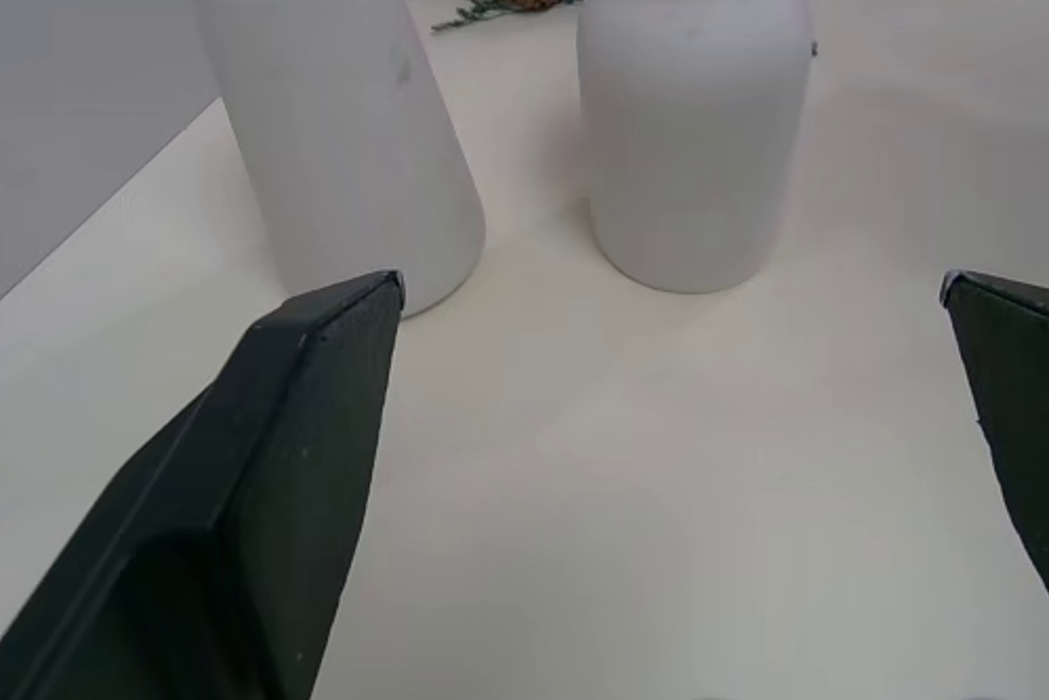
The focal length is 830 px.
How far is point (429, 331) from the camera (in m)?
0.307
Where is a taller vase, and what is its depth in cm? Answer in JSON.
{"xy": [696, 36], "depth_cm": 24.1}
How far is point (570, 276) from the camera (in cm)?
31.9
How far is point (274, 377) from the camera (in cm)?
7.1
